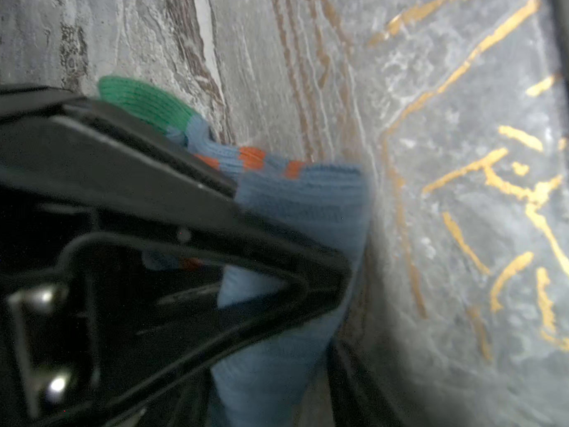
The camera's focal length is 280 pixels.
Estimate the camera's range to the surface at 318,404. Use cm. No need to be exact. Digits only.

11

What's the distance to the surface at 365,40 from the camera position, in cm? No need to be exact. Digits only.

8

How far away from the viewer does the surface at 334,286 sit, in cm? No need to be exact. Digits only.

8

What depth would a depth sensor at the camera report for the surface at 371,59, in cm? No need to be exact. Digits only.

8

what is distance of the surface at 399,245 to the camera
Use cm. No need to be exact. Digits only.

9

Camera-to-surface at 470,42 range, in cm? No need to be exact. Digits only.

7

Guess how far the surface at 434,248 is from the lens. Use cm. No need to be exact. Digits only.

8

